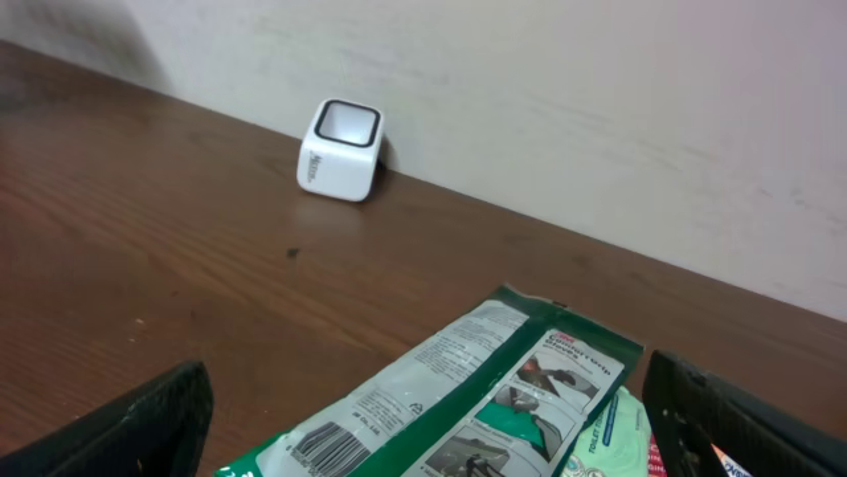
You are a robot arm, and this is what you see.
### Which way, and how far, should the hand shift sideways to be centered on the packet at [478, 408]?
right by 36 mm

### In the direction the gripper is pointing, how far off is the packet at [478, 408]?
129 mm

